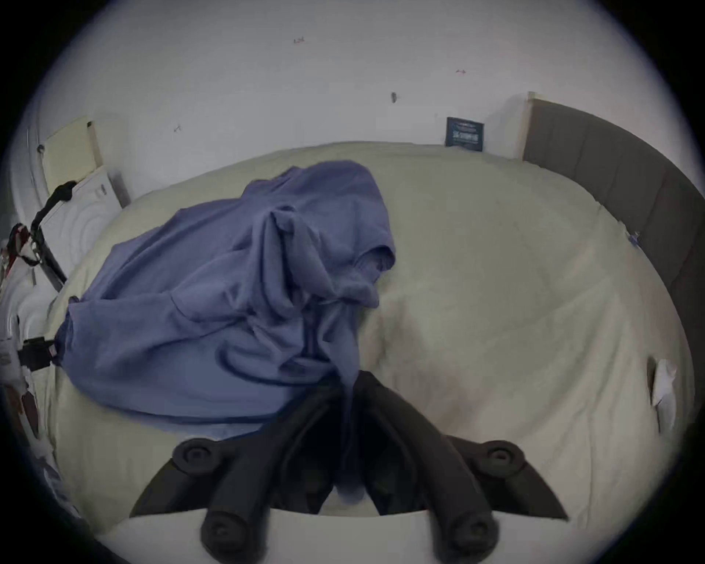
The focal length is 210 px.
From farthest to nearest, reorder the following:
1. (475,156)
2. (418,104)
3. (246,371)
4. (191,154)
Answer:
(191,154) > (418,104) > (475,156) > (246,371)

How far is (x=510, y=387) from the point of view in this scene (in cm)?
10.0

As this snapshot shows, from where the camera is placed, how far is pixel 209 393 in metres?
0.106

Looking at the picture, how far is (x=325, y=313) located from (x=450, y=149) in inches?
28.29

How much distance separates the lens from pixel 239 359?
12.0cm

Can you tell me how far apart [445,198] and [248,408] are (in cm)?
32.8

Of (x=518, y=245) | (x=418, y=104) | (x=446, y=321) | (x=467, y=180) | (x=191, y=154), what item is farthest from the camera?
(x=191, y=154)

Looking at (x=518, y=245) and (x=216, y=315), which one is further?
(x=518, y=245)

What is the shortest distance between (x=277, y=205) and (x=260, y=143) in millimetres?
701

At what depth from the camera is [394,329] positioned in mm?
138

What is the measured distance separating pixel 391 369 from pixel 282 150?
85.8cm

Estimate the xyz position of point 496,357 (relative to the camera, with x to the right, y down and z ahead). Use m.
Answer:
(0.099, 0.051, 0.115)

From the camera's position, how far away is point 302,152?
1.910 feet

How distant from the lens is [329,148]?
22.75 inches

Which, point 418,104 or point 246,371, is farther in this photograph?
point 418,104

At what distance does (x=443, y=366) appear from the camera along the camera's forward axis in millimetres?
117

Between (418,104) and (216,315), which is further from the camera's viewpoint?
(418,104)

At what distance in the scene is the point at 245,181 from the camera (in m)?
0.409

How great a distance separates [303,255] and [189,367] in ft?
0.400

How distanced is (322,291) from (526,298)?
174 mm

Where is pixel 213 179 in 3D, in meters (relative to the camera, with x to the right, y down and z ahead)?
(-0.438, -0.325, 0.511)

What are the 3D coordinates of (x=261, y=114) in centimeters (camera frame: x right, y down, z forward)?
(-35.4, -65.6, 59.2)

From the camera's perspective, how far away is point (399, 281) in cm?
16.6
